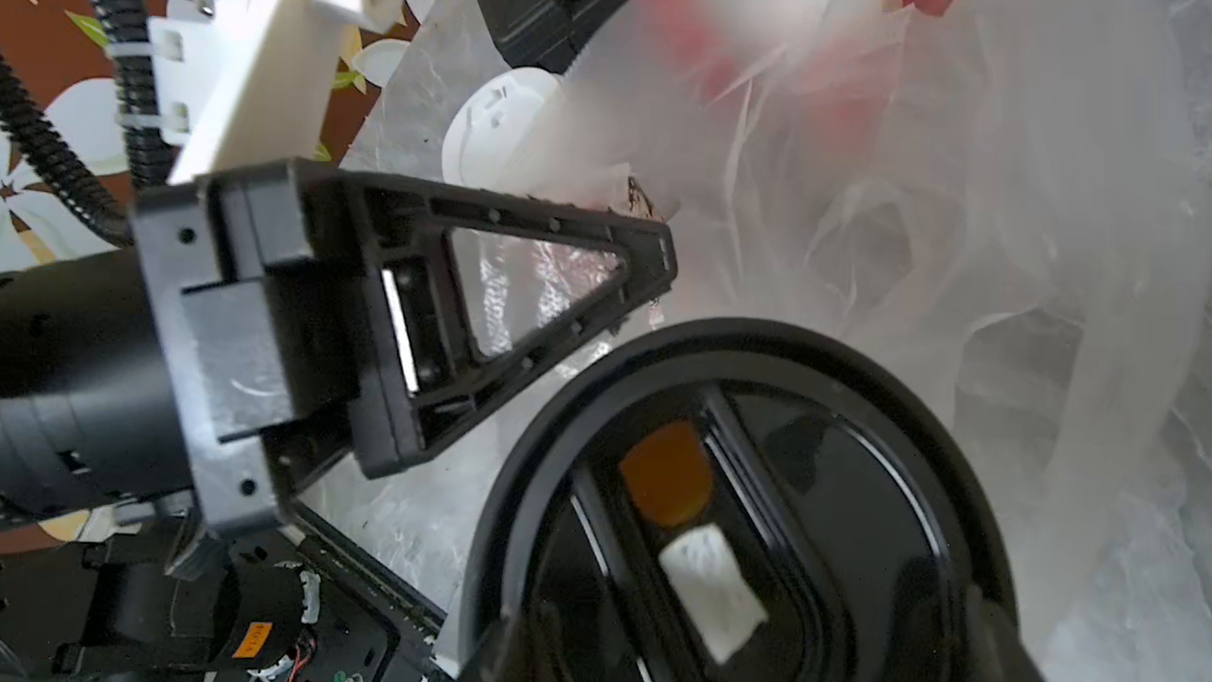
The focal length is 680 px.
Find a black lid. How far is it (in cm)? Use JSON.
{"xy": [735, 460], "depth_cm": 10.2}
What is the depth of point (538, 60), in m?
0.599
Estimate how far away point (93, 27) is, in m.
0.562
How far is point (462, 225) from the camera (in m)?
0.165
